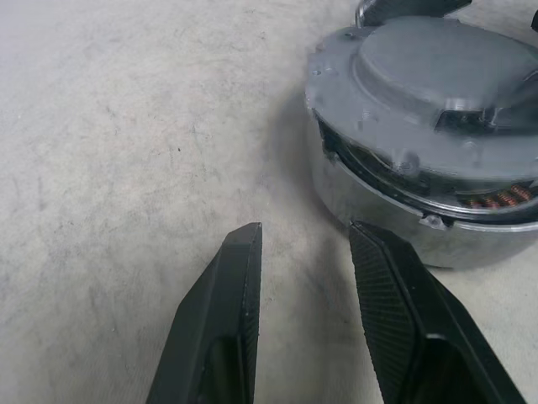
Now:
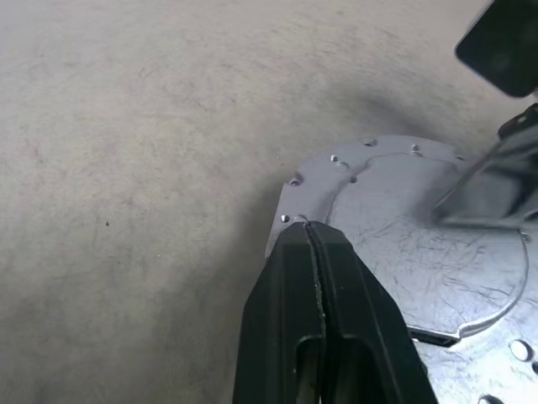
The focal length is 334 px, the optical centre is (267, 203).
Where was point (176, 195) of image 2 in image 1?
[232, 119]
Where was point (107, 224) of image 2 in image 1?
[179, 150]
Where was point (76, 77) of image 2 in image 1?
[123, 48]
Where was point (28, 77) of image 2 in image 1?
[84, 56]
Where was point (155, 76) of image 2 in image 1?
[189, 32]
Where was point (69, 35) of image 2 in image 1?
[107, 18]
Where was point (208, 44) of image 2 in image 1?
out of view
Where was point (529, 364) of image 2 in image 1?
out of view
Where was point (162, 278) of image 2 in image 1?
[235, 181]
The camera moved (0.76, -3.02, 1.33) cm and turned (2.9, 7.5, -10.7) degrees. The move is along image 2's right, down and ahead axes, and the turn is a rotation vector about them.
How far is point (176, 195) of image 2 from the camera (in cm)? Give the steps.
In image 1: (232, 119)
Lens distortion: small
With the camera's turn undone = (232, 119) rotated by (-2.9, -7.5, 10.7) degrees = (203, 126)
Parallax in y = 126 - 195 = -69 px
Pixels from centre = 126 - 203 = -77 px
Depth = (focal length * move down - pixels from centre * move ahead) / parallax = (334 * (-3.02) - (-77) * 1.33) / (-69) = (-1008.68 - (-102.41)) / (-69) = -906.27 / (-69) = 13.1 cm
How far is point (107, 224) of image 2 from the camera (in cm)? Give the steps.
In image 1: (179, 150)
Lens distortion: small
With the camera's turn undone = (179, 150) rotated by (-2.9, -7.5, 10.7) degrees = (142, 145)
Parallax in y = 145 - 224 = -79 px
Pixels from centre = 145 - 203 = -58 px
Depth = (focal length * move down - pixels from centre * move ahead) / parallax = (334 * (-3.02) - (-58) * 1.33) / (-79) = (-1008.68 - (-77.14)) / (-79) = -931.54 / (-79) = 11.8 cm
